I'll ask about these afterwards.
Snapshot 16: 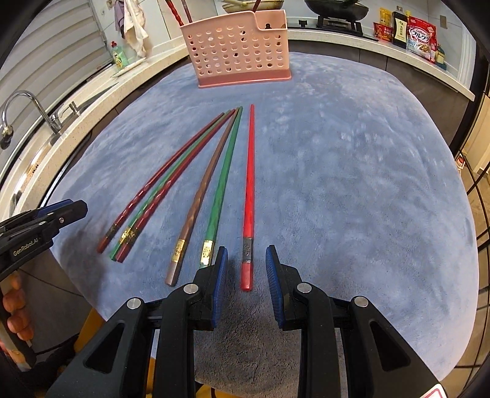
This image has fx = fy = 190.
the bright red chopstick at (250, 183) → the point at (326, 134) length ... 11.0 cm.
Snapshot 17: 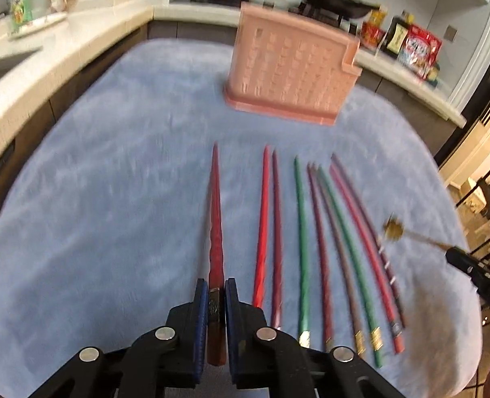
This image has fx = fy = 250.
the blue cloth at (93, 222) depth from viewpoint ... 19.0 cm.
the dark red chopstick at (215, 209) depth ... 22.1 cm.
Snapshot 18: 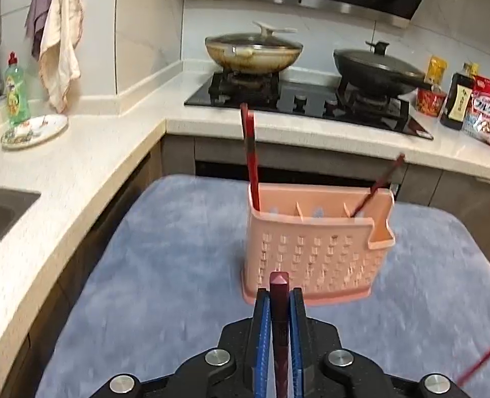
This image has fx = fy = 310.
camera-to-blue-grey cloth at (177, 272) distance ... 43.4 cm.
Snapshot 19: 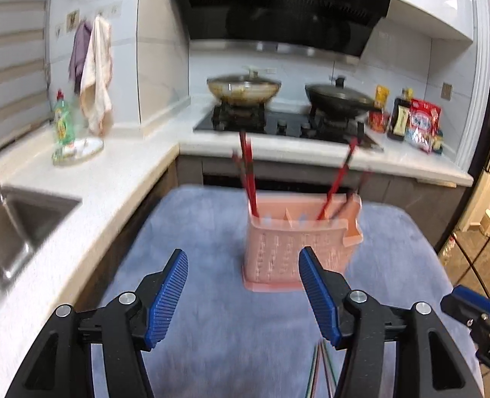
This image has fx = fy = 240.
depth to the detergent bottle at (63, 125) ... 68.2 cm.
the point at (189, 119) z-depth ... 98.3 cm.
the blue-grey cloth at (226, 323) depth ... 31.7 cm.
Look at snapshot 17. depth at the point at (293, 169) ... 29.3 cm.
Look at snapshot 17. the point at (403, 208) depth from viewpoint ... 31.3 cm.
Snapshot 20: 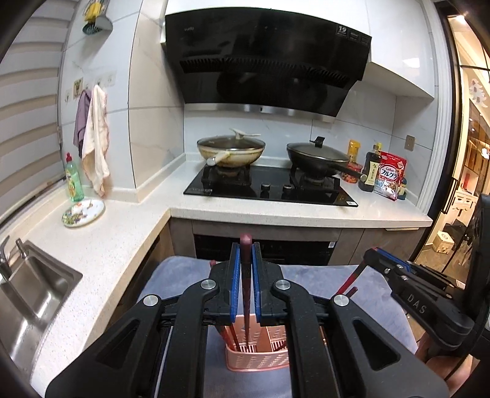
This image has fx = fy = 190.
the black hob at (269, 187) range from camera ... 77.9 cm.
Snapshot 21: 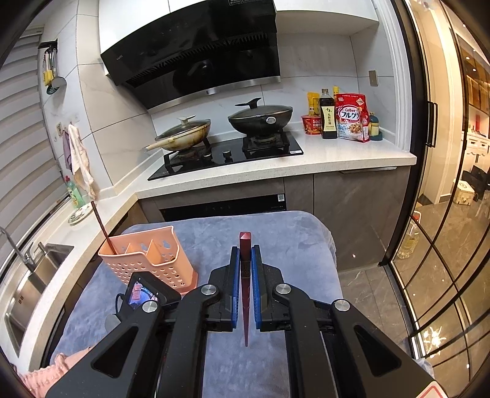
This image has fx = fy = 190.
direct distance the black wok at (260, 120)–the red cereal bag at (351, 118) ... 47.8 cm.
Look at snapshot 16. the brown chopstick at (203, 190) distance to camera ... 17.6 cm.
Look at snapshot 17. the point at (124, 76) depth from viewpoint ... 34.6 cm.
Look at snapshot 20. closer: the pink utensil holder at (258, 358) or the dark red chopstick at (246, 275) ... The dark red chopstick.
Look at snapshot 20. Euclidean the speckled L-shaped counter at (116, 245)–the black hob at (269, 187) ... 60.8 cm.
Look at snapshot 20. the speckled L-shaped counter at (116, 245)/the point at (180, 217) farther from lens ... The point at (180, 217).
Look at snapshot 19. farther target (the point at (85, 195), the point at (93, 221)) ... The point at (85, 195).
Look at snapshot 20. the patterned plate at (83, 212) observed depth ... 52.6 cm.
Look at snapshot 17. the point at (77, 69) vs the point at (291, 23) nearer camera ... The point at (291, 23).
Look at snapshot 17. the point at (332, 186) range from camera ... 29.4 cm.
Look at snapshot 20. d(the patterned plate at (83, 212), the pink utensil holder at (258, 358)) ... 74.2 cm.
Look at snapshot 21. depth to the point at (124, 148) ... 88.3 cm.
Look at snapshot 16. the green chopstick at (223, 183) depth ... 17.7 cm.
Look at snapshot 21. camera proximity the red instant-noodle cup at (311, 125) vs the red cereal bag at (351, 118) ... The red cereal bag.
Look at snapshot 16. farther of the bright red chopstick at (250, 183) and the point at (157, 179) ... The point at (157, 179).
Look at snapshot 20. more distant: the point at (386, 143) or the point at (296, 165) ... The point at (386, 143).
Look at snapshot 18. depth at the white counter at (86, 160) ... 57.8 cm.
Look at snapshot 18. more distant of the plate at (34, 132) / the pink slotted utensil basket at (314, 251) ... The plate.
